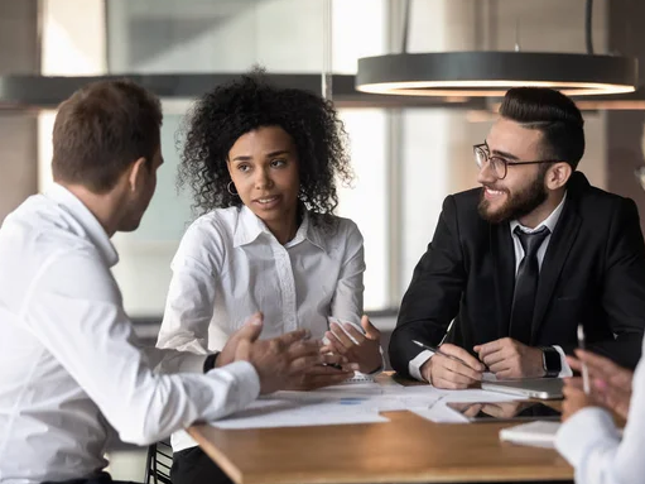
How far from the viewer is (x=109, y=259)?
2.44 meters

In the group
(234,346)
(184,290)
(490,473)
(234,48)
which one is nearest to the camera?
(490,473)

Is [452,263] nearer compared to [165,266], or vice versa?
[452,263]

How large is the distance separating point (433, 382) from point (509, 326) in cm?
54

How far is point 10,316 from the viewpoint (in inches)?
91.2

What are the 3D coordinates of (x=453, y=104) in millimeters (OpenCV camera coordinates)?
(627, -657, 5749)

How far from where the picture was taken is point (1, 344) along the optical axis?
2.33 meters

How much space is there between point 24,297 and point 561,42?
4056 mm

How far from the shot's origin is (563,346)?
3116 millimetres

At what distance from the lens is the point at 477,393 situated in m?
2.80

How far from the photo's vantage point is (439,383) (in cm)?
291

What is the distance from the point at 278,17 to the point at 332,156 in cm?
187

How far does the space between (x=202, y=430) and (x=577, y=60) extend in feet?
10.9

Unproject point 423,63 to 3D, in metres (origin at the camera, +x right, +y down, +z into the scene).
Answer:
(0.44, -0.78, 5.26)

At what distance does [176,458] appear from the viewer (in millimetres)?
3144

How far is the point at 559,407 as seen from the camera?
2.59 m

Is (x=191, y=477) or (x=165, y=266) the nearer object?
(x=191, y=477)

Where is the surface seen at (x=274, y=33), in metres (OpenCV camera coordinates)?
(-0.22, -0.97, 5.61)

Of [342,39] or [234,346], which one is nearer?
[234,346]

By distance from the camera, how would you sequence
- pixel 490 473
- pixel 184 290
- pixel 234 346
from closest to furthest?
pixel 490 473, pixel 234 346, pixel 184 290

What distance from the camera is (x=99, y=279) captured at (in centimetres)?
229

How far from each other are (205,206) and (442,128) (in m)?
2.18

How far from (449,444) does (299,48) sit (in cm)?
367
